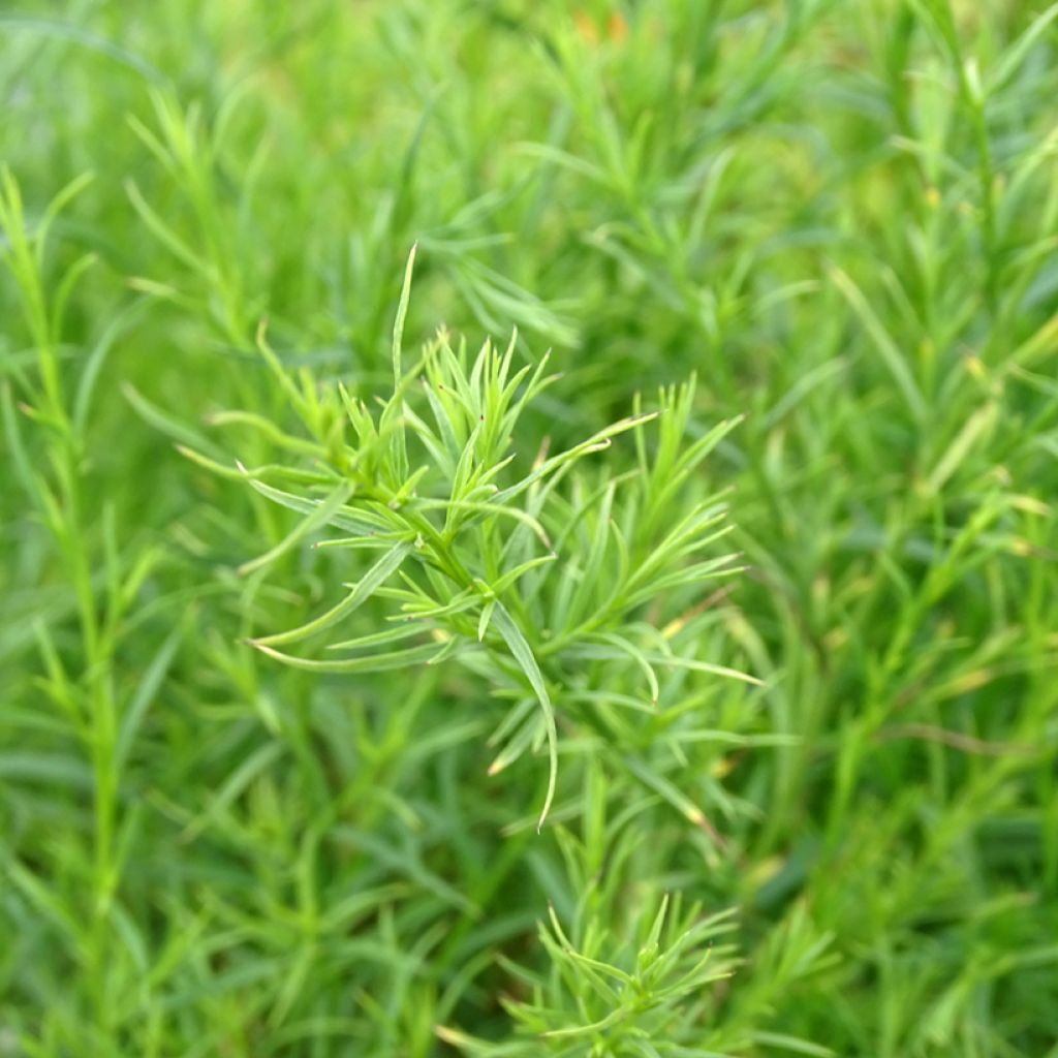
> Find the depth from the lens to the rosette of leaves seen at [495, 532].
roughly 0.39 m
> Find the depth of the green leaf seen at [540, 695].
roughly 0.36 m
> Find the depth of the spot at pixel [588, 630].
roughly 0.41 m
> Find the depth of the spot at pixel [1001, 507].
roughly 0.48 m
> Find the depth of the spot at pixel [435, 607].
roughly 0.37 m
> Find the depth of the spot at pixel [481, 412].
roughly 0.37 m
